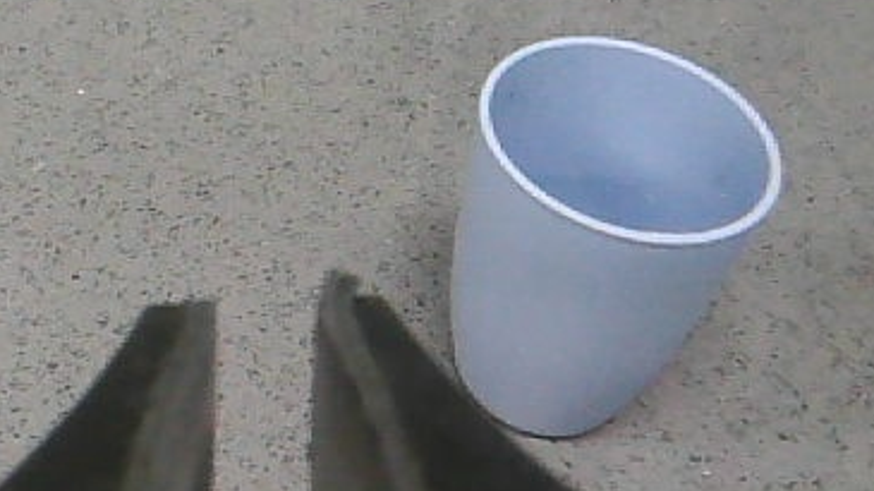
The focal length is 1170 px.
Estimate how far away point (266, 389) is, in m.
0.365
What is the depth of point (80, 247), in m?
0.402
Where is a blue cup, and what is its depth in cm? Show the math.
Location: (626, 173)
Opposite edges: (578, 432), (647, 45)
Size in pixels = √((647 - 578)² + (432 - 45)²) = 393 px
Real size ≈ 11.7 cm
Distance = focal length × real size / size in pixels = 1170 × 11.7 / 393 = 34.8 cm
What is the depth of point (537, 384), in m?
0.335
